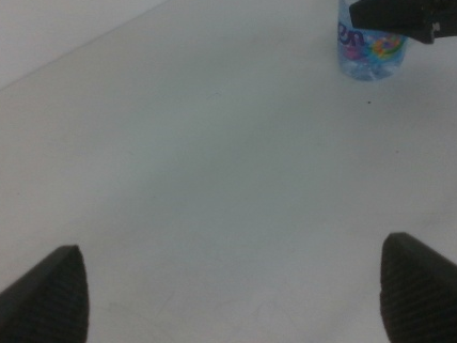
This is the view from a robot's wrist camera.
Looking down the gripper's axis, the fingertips are behind the bottle located at [373, 45] by thirty-five centimetres.
For the TCP to aim directly at the bottle located at [373, 45], the required in-plane correction is thirteen centimetres to the right and zero centimetres up.
